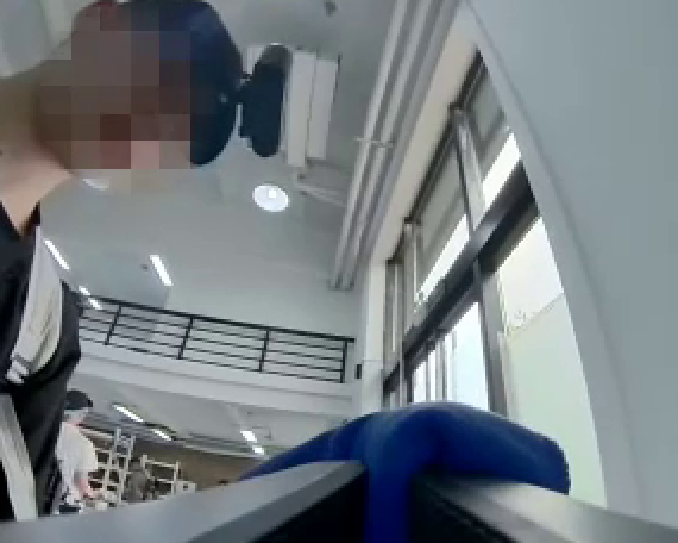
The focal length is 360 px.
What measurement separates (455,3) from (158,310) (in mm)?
5853

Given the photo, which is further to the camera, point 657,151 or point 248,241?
point 248,241

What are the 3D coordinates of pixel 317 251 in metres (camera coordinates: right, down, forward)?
(-0.387, -0.364, 6.479)

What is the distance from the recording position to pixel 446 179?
362.3cm

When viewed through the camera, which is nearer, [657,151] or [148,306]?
[657,151]

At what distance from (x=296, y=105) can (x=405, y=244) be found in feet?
7.161

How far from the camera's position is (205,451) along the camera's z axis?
6.362 m

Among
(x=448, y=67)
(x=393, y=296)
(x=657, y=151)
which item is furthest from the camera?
(x=393, y=296)

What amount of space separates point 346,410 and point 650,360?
4967 millimetres

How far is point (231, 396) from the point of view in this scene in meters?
5.164

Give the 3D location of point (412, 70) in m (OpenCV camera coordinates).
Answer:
(0.672, -1.964, 3.215)

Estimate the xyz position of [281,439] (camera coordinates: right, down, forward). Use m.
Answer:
(-1.192, 3.314, 6.781)

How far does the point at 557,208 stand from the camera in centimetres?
99.7

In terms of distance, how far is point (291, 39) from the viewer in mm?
3838

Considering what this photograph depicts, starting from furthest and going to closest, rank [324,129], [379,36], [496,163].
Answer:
1. [324,129]
2. [379,36]
3. [496,163]

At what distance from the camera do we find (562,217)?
3.165 feet

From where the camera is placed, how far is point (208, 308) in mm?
5825

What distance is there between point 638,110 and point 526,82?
0.743 m

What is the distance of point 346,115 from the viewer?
14.633ft

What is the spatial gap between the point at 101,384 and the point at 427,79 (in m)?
6.510

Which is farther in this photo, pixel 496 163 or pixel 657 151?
pixel 496 163

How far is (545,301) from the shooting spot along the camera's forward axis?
1481mm

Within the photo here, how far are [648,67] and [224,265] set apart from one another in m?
6.256
